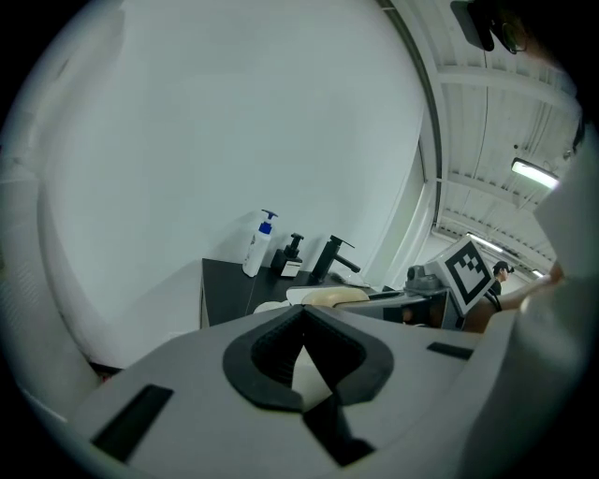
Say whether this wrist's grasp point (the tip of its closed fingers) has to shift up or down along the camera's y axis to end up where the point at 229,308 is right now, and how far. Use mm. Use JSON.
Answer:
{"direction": "down", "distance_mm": 70}

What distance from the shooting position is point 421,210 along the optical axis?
1.637 metres

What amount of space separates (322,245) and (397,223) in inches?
36.05

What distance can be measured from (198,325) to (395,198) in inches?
49.72

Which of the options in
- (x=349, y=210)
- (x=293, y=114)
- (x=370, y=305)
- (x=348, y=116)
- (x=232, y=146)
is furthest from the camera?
(x=349, y=210)

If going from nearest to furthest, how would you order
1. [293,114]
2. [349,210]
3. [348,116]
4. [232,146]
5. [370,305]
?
1. [370,305]
2. [232,146]
3. [293,114]
4. [348,116]
5. [349,210]

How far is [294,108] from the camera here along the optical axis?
31.3 centimetres

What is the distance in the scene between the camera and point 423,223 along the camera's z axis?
1726 mm

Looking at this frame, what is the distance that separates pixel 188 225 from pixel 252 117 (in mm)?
302

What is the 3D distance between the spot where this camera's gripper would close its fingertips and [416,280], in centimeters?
15.6

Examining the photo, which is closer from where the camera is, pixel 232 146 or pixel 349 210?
pixel 232 146

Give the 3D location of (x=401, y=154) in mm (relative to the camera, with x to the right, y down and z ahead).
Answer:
(666, -544, 735)

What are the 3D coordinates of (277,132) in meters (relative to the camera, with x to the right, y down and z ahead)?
(-0.058, -0.277, 0.320)

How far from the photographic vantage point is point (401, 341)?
4.7 centimetres

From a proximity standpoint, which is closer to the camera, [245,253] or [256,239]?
[256,239]

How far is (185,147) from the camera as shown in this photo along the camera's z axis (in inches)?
8.74

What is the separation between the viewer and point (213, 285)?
0.248m

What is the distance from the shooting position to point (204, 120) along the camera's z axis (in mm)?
219

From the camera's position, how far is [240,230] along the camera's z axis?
364 mm

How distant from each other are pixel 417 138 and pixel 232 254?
1566 millimetres

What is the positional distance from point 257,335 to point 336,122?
580 millimetres

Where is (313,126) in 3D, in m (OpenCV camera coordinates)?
(0.041, -0.337, 0.365)

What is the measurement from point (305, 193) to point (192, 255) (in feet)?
1.223

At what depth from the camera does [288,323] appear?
83 millimetres

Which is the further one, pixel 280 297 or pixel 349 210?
pixel 349 210

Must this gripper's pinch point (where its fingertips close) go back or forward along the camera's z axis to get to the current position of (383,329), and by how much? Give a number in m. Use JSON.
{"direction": "back", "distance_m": 0.050}

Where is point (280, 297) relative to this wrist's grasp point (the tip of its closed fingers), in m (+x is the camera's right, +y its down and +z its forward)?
(-0.055, 0.091, 0.215)
